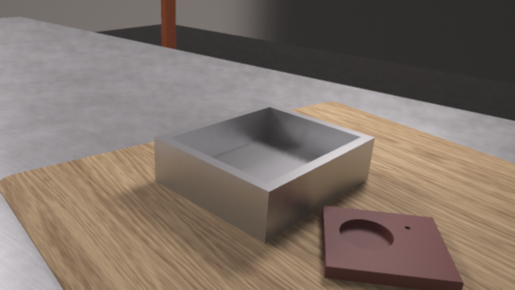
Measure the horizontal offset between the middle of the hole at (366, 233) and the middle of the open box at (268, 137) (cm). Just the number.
11
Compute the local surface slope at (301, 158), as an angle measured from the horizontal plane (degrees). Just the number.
0
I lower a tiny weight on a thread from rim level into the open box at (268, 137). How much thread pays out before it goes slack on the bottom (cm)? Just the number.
3
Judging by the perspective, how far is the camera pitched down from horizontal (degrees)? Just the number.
23
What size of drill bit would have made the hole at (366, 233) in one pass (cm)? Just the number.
4
